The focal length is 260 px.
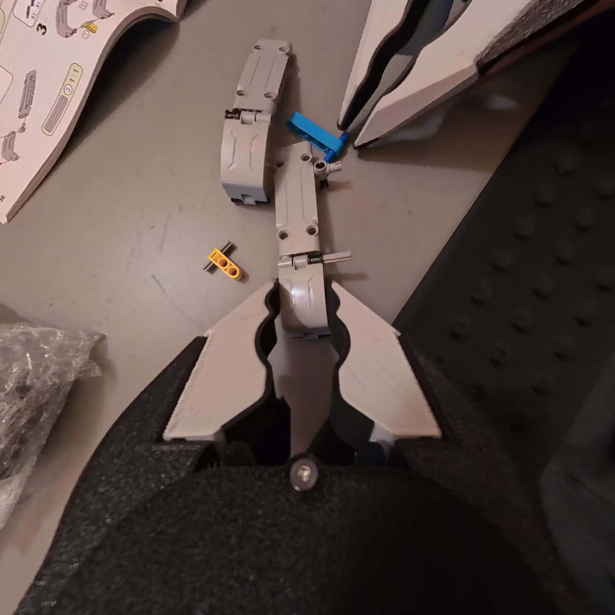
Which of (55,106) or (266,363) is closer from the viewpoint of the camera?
(266,363)

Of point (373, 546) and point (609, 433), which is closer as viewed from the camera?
point (373, 546)

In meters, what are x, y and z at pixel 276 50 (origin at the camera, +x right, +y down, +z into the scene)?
(-0.019, -0.161, 0.162)

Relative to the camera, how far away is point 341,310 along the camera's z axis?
0.351 feet

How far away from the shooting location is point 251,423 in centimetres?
6.8

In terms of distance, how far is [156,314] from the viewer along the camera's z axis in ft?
0.53

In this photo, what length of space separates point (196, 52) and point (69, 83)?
82 millimetres

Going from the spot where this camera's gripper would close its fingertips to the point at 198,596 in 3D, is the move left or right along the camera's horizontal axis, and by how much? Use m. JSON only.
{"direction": "left", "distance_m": 0.016}

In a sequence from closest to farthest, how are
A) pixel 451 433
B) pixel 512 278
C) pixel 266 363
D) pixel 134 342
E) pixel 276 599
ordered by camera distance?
pixel 276 599 → pixel 451 433 → pixel 266 363 → pixel 512 278 → pixel 134 342

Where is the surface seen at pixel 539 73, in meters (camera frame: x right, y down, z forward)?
(0.150, -0.151, 0.167)

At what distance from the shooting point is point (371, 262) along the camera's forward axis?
159 millimetres

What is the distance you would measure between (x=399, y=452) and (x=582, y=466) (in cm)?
17.1

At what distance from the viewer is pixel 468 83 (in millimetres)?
120

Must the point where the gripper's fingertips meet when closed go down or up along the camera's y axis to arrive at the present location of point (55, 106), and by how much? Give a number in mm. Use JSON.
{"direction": "up", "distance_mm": 114}

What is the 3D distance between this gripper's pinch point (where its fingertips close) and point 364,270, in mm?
37

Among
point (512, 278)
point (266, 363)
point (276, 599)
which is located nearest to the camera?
point (276, 599)

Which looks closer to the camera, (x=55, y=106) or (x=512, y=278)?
(x=512, y=278)

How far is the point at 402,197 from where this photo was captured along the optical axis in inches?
6.39

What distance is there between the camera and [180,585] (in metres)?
0.04

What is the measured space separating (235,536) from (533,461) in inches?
5.94

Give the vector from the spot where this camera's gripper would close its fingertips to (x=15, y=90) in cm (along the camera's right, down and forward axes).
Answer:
(-19.0, -12.7, 1.6)

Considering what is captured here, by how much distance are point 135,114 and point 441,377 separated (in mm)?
237

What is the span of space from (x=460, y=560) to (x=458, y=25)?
7.03 inches

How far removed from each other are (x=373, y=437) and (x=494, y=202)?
15.1cm

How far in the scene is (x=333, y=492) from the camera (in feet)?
0.16

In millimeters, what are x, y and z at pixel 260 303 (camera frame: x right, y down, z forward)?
(-20, -2, 111)

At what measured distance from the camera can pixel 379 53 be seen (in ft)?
0.43
